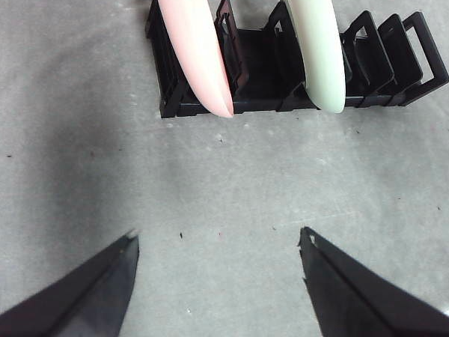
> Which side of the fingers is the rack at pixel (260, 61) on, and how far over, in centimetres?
right 5 centimetres
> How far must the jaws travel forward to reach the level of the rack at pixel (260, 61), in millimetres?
around 370 millimetres
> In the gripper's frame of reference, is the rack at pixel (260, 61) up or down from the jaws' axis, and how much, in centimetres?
up 3 centimetres
